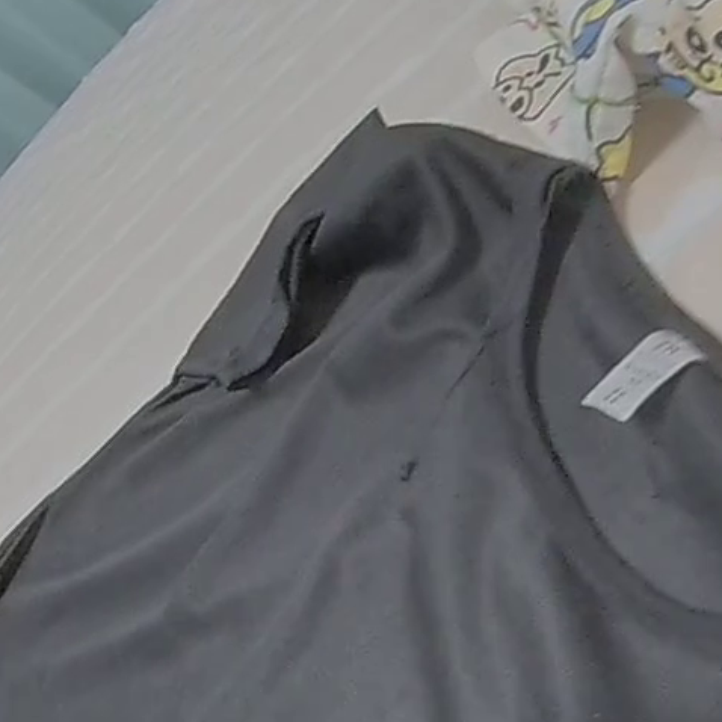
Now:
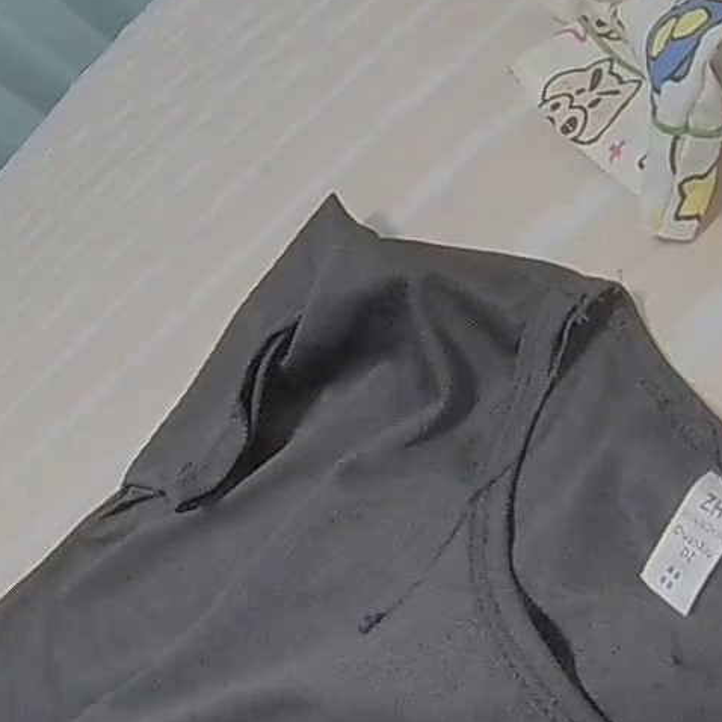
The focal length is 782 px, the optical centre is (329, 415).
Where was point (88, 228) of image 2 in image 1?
[97, 212]
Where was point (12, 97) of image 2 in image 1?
[25, 91]
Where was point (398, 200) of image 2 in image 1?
hidden
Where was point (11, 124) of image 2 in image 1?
[24, 115]
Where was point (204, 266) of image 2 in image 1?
[201, 241]
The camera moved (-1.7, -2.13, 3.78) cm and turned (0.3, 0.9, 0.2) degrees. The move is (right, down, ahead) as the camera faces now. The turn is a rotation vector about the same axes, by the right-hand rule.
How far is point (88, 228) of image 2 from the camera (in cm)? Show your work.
In image 1: (97, 212)
Lens distortion: too large to triangulate
Depth by eye ≈ 67.6 cm
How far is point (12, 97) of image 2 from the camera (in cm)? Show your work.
In image 1: (25, 91)
Lens distortion: too large to triangulate
Depth by eye ≈ 146.9 cm
